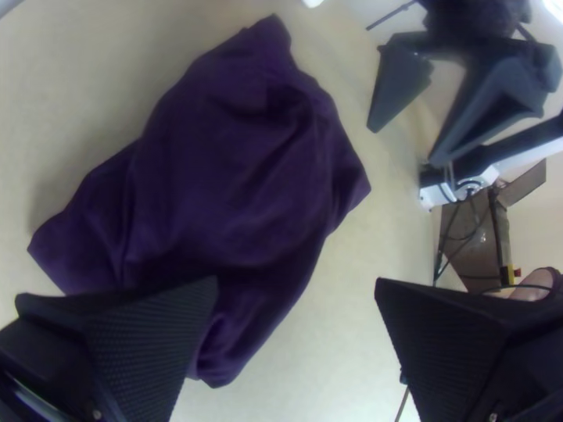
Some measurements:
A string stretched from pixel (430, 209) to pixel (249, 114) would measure 42 centimetres.
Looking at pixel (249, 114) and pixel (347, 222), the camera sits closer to pixel (249, 114).
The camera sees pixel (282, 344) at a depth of 24 centimetres.
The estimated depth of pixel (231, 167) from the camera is 18 centimetres.
